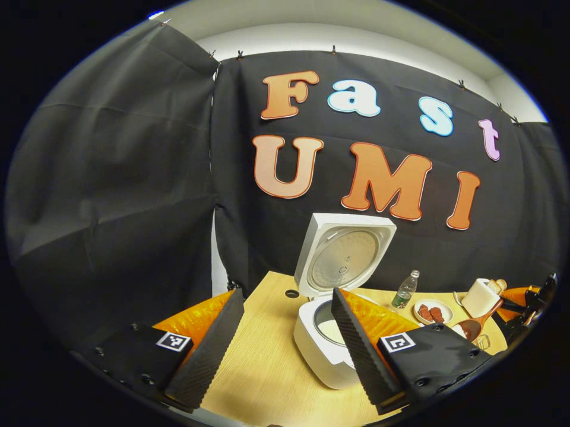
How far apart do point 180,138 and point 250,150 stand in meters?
0.34

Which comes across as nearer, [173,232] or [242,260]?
[173,232]

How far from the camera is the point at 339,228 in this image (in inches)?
14.09

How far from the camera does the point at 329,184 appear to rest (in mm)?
750

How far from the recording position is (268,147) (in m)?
0.80

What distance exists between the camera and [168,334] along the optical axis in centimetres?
6.2

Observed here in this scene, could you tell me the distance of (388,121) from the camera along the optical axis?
62.1cm

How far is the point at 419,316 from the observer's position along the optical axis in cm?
46.6

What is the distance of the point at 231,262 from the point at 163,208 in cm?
57.9

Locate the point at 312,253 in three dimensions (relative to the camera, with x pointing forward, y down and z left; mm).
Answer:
(360, 89, -53)

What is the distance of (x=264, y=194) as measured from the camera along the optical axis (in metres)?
0.87

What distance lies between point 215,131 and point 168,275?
0.81m

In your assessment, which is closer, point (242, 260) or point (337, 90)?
point (337, 90)

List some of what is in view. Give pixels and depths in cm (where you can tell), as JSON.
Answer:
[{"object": "white rice cooker", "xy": [321, 350], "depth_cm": 27.5}, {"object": "wooden spoon", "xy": [471, 327]}]

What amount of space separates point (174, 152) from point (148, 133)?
0.549 ft

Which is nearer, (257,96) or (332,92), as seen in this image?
(332,92)

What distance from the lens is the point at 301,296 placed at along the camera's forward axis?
0.69m

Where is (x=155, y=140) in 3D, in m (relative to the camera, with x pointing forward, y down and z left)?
(0.529, -0.308, 0.477)
